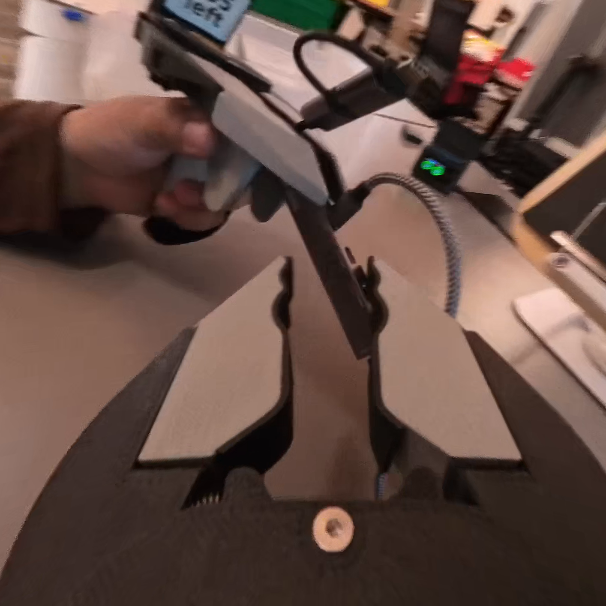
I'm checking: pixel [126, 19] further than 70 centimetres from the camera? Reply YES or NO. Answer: NO.
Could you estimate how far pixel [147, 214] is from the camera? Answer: Roughly 24.3 centimetres.
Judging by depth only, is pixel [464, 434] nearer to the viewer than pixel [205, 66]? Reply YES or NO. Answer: YES.
